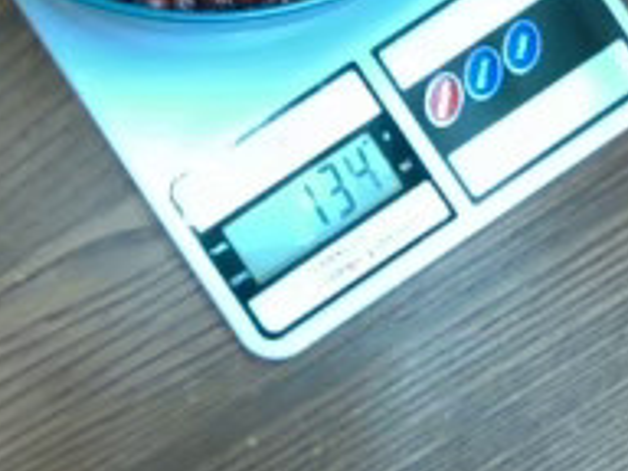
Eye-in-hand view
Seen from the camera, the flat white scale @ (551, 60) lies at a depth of 319 mm.
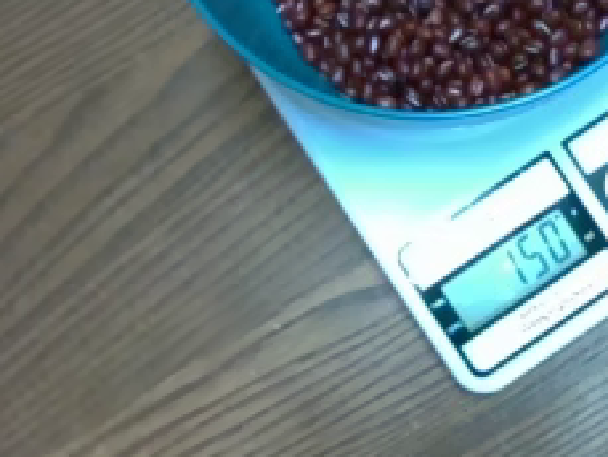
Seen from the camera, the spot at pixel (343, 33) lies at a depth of 293 mm.
